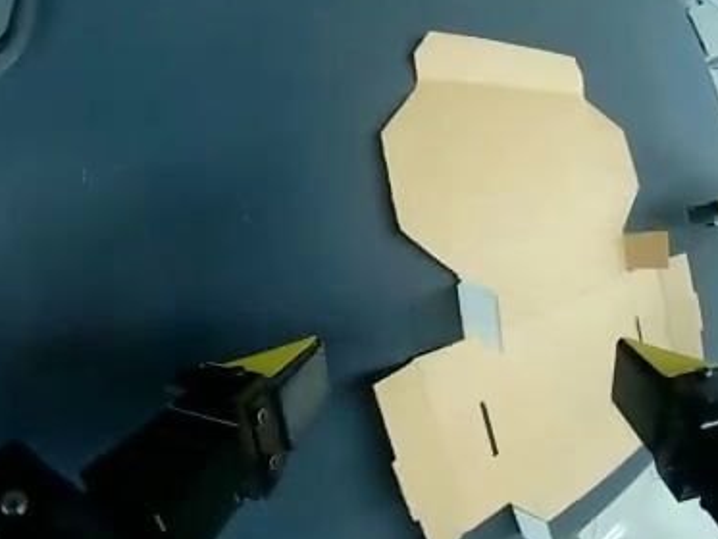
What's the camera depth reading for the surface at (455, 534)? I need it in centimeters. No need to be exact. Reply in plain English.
Close to 23 centimeters.
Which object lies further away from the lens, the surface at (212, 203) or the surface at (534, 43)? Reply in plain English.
Looks like the surface at (534, 43).
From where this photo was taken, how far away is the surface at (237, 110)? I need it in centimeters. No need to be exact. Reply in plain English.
22 centimeters from the camera.
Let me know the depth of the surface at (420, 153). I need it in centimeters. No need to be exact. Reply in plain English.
Roughly 26 centimeters from the viewpoint.
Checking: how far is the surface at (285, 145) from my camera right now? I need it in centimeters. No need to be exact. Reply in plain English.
It's 23 centimeters away.
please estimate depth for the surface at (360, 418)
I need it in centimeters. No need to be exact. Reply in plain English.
Approximately 23 centimeters.
